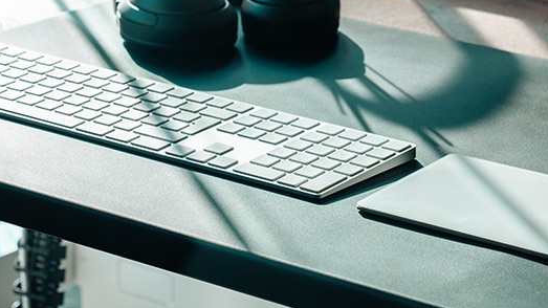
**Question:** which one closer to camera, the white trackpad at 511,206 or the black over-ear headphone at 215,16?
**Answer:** The white trackpad

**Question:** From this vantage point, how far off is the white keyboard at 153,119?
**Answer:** ~1.60 m

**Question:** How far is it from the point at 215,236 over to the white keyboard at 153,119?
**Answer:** ~0.19 m

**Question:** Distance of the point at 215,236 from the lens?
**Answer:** ~1.43 m

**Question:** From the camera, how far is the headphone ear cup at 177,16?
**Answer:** ~1.73 m

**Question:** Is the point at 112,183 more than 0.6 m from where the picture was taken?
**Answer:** Yep

